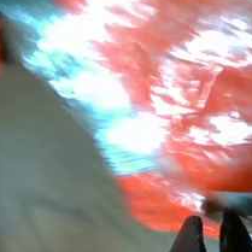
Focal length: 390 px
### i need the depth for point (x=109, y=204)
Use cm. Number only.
18.2

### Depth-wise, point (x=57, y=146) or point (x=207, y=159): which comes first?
point (x=207, y=159)

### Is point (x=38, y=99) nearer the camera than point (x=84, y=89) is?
no

